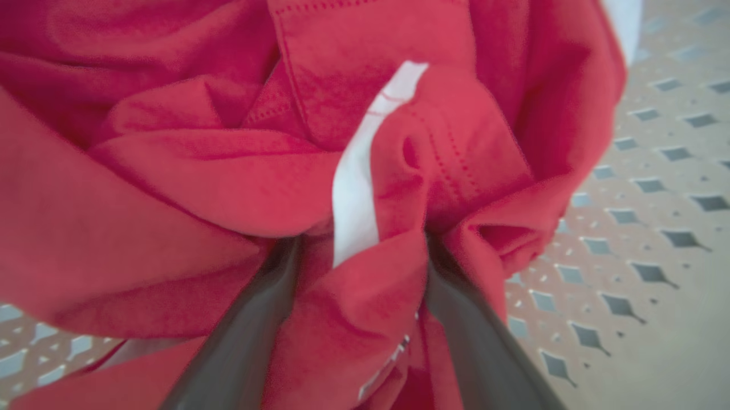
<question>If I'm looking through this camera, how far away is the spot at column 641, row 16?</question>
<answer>7.4 inches</answer>
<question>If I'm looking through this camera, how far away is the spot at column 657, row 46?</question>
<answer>7.8 inches</answer>
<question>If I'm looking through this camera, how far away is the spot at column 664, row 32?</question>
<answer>7.7 inches</answer>
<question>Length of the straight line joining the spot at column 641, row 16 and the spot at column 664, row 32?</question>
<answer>1.1 inches</answer>
